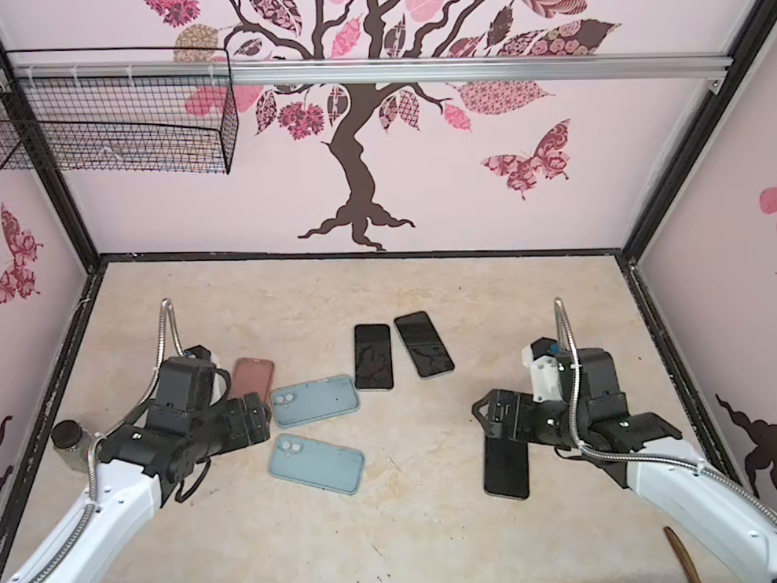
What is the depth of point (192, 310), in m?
1.140
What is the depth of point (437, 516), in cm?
88.2
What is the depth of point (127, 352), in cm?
107.7
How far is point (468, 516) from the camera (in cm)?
88.2
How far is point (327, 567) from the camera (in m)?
0.832
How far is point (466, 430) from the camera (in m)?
0.977
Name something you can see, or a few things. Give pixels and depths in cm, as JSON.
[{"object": "black phone tilted middle", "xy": [421, 339], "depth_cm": 108.3}, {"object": "black phone upright", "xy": [372, 342], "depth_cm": 109.2}]
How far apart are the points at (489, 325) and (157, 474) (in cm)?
74.9
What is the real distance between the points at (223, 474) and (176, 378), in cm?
34.1
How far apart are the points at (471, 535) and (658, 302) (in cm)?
68.8
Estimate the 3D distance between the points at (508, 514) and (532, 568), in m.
0.082
